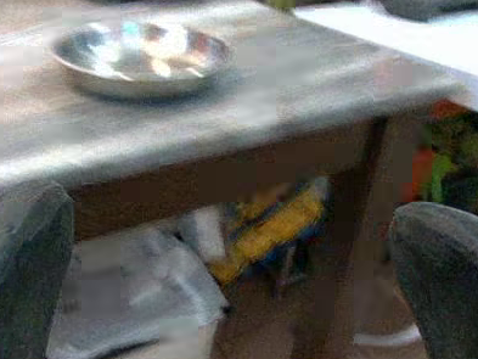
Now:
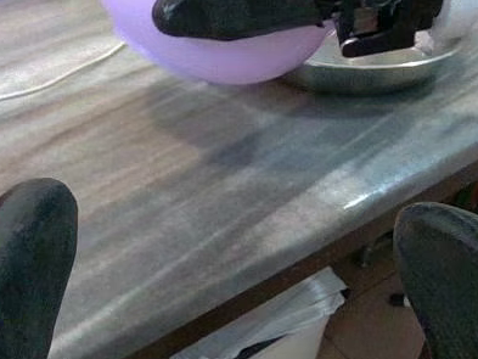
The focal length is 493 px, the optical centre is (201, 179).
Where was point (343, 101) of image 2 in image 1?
[106, 103]
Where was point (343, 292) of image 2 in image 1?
[225, 309]
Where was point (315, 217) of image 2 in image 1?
[4, 172]
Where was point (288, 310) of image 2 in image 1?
[167, 318]
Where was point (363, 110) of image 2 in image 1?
[114, 110]
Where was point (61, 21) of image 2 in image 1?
out of view
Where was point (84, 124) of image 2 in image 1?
out of view
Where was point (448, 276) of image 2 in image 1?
on the gripper
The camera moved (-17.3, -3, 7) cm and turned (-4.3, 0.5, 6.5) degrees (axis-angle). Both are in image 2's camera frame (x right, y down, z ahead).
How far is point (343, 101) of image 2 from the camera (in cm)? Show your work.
Same point in image 1: (106, 103)
Lens distortion: small
Corrected for the turn = (106, 103) rotated by (4.3, -0.5, -6.5) degrees = (90, 76)
Disparity in x = 90 − 343 = -253 px
Pixels from centre = 90 − 201 = -111 px
Depth = (focal length × move right − pixels from centre × move ahead) ÷ disparity = (493 × (-17.3) − (-111) × 7) ÷ (-253) = (-8528.9 − (-777)) ÷ (-253) = -7751.9 ÷ (-253) = 30.6 cm
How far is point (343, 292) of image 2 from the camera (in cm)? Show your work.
Same point in image 1: (225, 309)
Lens distortion: small
Corrected for the turn = (225, 309) rotated by (4.3, -0.5, -6.5) degrees = (233, 267)
Disparity in x = 233 − 343 = -110 px
Pixels from centre = 233 − 201 = 32 px
Depth = (focal length × move right − pixels from centre × move ahead) ÷ disparity = (493 × (-17.3) − 32 × 7) ÷ (-110) = (-8528.9 − 224) ÷ (-110) = -8752.9 ÷ (-110) = 79.6 cm
